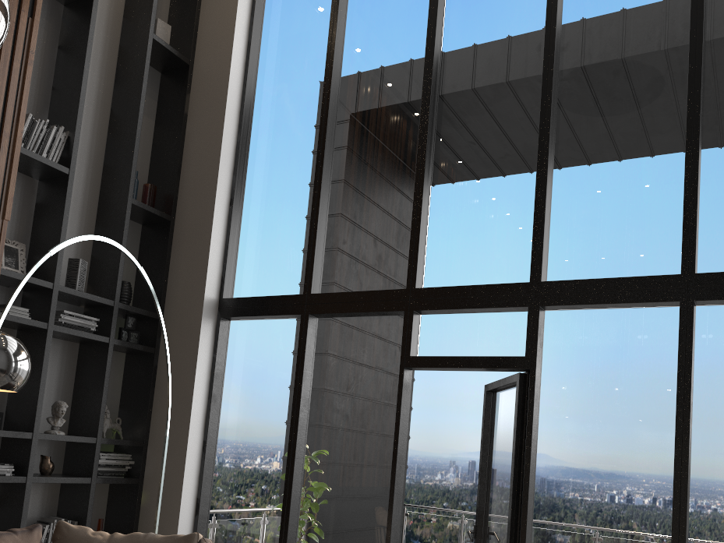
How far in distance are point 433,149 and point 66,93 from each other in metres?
2.66

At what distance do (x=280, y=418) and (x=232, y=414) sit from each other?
0.47 m

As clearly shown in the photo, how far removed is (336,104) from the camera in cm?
555

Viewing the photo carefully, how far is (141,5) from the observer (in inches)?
231

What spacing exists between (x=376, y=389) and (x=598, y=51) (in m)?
2.61

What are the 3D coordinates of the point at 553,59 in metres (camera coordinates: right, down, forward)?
(1.22, -1.33, 4.59)

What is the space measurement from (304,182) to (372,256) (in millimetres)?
934

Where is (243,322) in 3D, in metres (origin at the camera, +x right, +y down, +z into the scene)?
(-0.95, 0.41, 5.47)

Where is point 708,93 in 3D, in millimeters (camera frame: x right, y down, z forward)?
(2007, -1020, 4138)

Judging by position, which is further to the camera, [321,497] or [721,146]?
[321,497]

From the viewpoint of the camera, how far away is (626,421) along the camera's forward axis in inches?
150

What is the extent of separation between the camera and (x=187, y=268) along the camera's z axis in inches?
219

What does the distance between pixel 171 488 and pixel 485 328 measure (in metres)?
2.66

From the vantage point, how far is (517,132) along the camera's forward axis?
15.4 feet

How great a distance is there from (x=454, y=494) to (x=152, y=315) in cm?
1827

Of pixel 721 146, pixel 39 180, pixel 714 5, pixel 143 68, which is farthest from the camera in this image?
pixel 143 68

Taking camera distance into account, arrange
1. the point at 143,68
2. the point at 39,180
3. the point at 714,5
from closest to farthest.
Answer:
the point at 714,5, the point at 39,180, the point at 143,68

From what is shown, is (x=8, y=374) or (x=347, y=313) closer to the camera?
(x=8, y=374)

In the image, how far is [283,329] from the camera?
17.2 ft

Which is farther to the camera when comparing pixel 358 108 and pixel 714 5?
pixel 358 108

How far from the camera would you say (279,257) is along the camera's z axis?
17.9 feet

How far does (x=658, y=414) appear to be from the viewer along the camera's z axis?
3741mm

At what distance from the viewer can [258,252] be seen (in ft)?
18.3
